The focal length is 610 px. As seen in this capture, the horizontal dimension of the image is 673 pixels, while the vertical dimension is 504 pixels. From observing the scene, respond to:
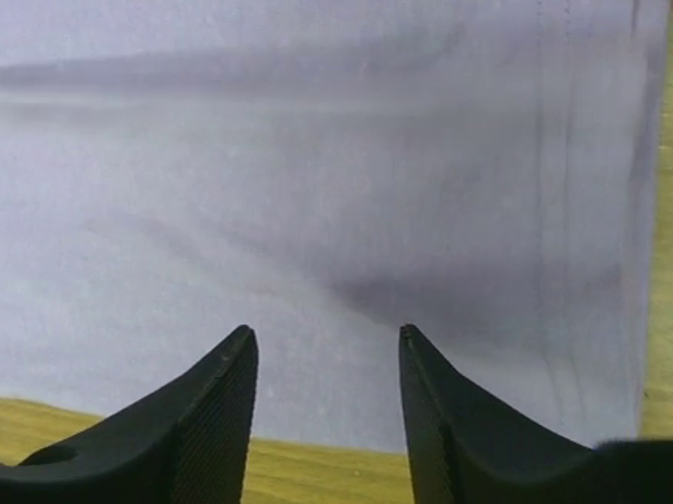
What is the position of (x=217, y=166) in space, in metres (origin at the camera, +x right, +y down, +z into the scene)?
(-0.036, -0.026, 0.184)

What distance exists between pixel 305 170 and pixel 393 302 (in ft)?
0.151

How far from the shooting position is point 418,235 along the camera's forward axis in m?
0.170

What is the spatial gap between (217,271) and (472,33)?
104mm

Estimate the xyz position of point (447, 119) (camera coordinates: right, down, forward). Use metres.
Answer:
(0.029, -0.034, 0.157)

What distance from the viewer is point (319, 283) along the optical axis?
0.606 ft

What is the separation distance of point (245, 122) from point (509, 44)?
76 millimetres

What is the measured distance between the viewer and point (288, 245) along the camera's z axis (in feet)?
0.605

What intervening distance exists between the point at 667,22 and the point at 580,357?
86 millimetres

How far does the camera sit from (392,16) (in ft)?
0.509

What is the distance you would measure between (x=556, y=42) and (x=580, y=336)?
0.250 ft

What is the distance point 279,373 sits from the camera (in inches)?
7.81

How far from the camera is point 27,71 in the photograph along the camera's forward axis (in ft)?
0.654

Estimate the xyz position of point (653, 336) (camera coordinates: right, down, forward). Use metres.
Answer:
(0.083, 0.022, 0.155)

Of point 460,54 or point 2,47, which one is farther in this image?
point 2,47

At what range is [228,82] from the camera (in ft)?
0.576

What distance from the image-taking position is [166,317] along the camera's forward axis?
206 mm

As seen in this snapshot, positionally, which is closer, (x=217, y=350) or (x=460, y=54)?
(x=217, y=350)

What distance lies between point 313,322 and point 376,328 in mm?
21

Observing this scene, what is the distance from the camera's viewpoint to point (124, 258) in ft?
0.676

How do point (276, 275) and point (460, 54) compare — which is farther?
point (276, 275)

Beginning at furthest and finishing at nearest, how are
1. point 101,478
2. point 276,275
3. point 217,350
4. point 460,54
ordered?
point 276,275 → point 460,54 → point 217,350 → point 101,478

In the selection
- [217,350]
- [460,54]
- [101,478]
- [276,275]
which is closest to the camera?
[101,478]
